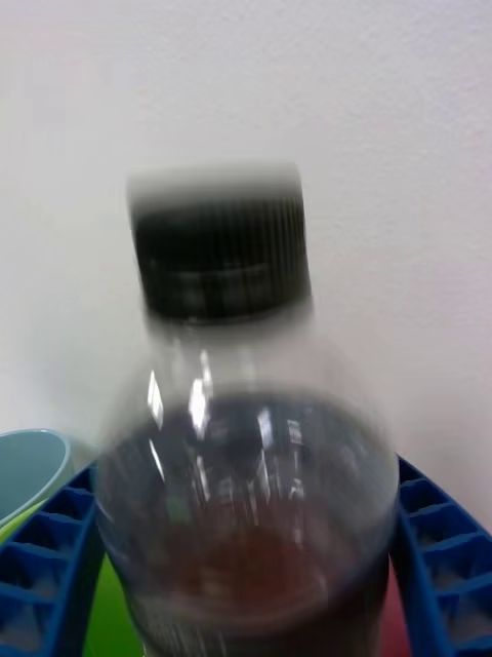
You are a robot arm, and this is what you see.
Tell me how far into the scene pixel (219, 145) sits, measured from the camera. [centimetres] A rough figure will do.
The camera is 20 centimetres from pixel (219, 145).
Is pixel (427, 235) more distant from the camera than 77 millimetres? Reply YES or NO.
YES
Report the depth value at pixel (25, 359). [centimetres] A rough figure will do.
Depth: 41 centimetres.
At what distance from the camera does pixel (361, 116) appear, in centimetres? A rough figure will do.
Depth: 16 centimetres.
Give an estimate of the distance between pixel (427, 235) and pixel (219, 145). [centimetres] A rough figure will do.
It's about 11 centimetres.
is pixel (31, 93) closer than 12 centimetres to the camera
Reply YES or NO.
NO
